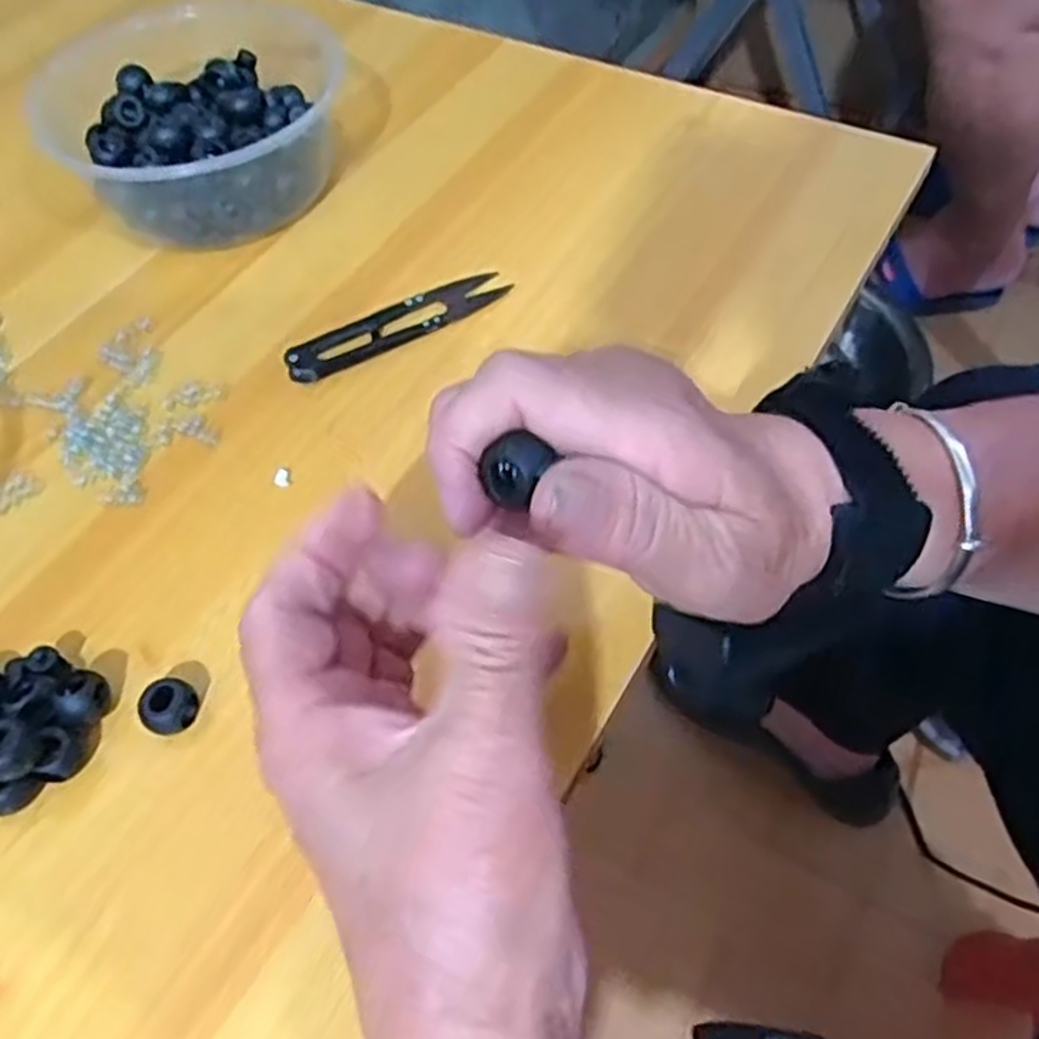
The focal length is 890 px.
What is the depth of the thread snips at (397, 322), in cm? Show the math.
Edge pixels: (288, 375), (507, 284)
True size ≈ 10.0 cm
Apparent size = sqrt((507 - 288)^2 + (375 - 284)^2) = 237 px
Depth = focal length * true size / apparent size = 890 * 10.0 / 237 = 37.6 cm
